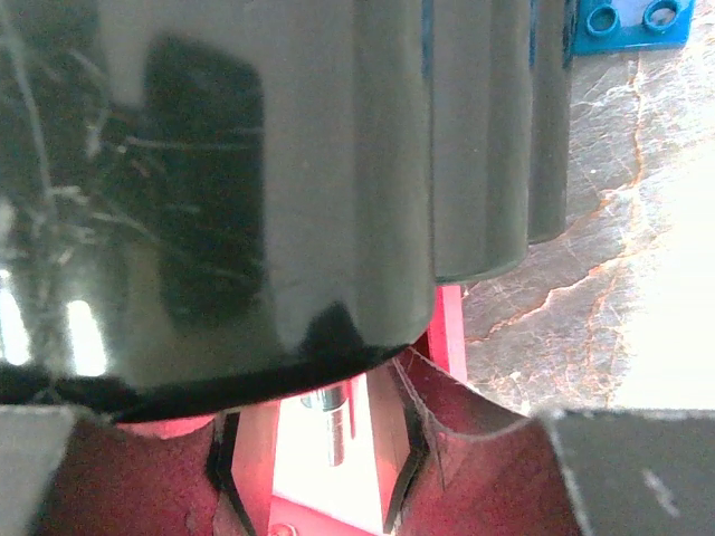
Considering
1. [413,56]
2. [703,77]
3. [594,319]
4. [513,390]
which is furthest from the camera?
[513,390]

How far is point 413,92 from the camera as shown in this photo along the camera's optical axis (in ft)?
0.253

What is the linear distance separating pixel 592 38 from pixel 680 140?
4.5 cm

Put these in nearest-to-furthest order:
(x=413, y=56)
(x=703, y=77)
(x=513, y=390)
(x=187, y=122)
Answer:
(x=187, y=122), (x=413, y=56), (x=703, y=77), (x=513, y=390)

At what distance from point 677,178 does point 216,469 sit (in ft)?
0.566

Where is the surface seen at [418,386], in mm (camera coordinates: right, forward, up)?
(11, 89, -22)

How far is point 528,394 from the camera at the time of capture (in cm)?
20.3

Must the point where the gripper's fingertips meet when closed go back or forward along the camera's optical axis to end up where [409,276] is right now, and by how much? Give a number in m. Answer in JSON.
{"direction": "back", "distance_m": 0.071}

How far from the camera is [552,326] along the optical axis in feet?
0.638

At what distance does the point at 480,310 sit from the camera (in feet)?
0.682

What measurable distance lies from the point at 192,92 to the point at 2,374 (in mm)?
42

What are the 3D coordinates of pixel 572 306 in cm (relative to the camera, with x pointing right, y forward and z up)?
(8.2, 19.0, -1.5)

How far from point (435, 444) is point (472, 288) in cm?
15.6

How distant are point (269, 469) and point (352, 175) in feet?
0.275

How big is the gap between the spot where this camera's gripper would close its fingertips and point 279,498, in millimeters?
106

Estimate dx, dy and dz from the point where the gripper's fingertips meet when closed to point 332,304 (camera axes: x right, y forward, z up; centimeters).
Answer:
(0.7, -8.2, 1.2)

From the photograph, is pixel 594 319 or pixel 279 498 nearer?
pixel 594 319

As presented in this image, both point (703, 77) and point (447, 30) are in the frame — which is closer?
point (447, 30)

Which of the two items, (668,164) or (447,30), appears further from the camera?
(668,164)

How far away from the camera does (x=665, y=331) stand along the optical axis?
0.176m

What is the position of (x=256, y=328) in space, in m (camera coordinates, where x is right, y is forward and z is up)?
(-0.013, 0.062, -0.008)

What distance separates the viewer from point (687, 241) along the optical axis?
16.8cm

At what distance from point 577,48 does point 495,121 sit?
0.097 metres

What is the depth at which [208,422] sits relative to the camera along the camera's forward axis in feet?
0.212

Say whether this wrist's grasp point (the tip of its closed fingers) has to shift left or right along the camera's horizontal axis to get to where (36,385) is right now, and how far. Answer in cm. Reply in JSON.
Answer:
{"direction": "left", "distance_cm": 2.9}

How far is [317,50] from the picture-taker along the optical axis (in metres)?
0.062

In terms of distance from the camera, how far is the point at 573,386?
0.194 metres
